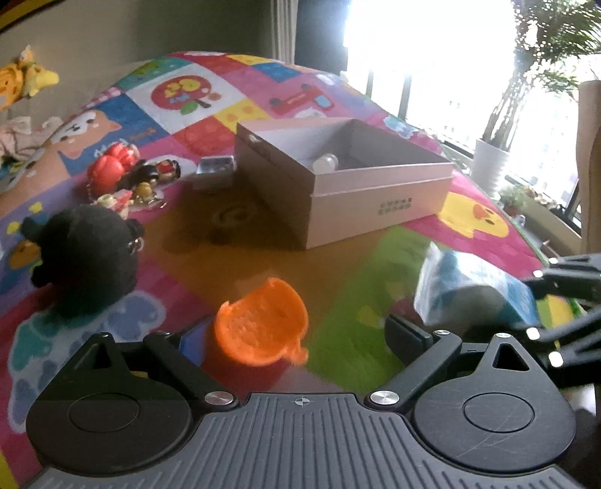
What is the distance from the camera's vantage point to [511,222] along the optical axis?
0.324 m

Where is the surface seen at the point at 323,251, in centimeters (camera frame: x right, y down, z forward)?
(1.9, 0.3, 23.7)

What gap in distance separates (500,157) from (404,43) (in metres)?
1.806

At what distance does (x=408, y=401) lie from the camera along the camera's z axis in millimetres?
61

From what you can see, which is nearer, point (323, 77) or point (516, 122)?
point (323, 77)

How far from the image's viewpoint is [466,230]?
29.2 cm

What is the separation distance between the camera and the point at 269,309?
13.3 cm

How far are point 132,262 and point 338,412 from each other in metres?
0.164

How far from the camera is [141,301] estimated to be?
0.175 meters

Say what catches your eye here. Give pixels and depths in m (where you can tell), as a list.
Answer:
- orange plastic shell (263, 327): 0.127 m
- small clear case (216, 167)
- box (376, 196): 0.238 m
- black plush toy (86, 256): 0.129 m

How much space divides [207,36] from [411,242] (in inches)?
55.74

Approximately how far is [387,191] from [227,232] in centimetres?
15.0

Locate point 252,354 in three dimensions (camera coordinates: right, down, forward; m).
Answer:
(-0.022, 0.047, 0.117)

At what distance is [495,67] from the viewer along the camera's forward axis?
154.0 centimetres

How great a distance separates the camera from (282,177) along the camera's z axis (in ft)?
0.786

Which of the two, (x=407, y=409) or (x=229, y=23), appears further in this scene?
(x=229, y=23)

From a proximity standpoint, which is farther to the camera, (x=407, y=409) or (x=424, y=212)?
(x=424, y=212)

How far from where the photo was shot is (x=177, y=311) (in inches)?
6.84
